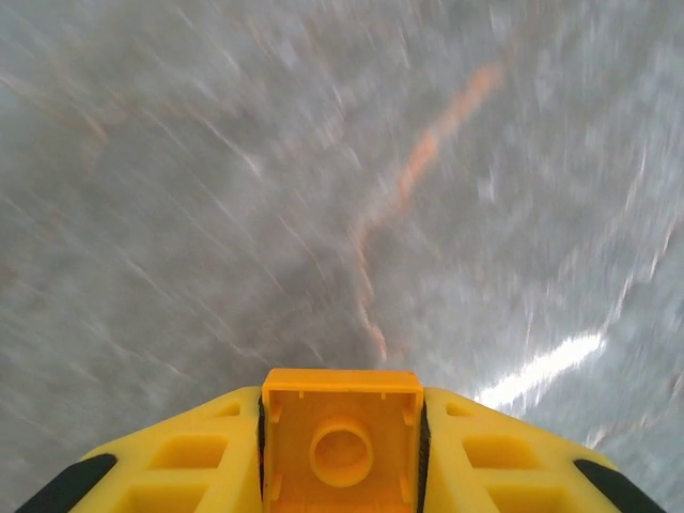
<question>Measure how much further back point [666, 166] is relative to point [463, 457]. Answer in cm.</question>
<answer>8.2 centimeters</answer>
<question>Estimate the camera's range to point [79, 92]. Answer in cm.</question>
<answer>13.8 centimeters</answer>
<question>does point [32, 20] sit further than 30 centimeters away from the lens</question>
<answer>no</answer>
